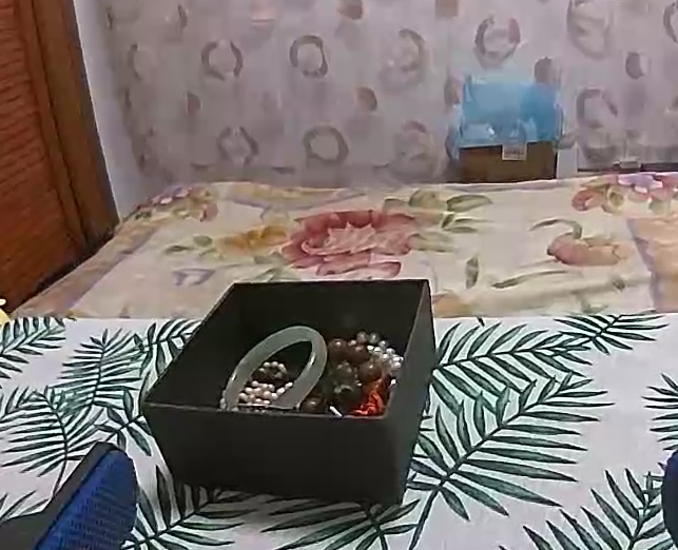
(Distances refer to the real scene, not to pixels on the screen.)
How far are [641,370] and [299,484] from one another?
0.682 ft

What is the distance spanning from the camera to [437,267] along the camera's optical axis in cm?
117.1

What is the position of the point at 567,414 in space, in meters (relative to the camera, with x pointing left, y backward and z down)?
(-0.124, -0.333, 0.077)

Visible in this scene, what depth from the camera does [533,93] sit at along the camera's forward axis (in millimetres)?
2017

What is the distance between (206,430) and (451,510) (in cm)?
12.4

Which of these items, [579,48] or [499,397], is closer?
[499,397]

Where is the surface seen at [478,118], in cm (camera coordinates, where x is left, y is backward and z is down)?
(-45.6, -207.8, -52.1)

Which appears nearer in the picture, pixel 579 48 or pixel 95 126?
pixel 579 48

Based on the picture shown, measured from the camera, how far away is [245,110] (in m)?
2.278

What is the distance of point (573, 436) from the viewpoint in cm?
31.9

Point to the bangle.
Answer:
(288,351)

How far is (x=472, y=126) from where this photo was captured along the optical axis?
2.078 meters

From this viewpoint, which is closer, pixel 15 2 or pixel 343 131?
pixel 15 2

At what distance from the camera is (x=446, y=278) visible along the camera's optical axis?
3.705 ft

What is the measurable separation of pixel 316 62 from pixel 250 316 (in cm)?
189.4

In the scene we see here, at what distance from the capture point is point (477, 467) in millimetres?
314

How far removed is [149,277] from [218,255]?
163 millimetres

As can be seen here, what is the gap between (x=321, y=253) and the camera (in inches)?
50.70
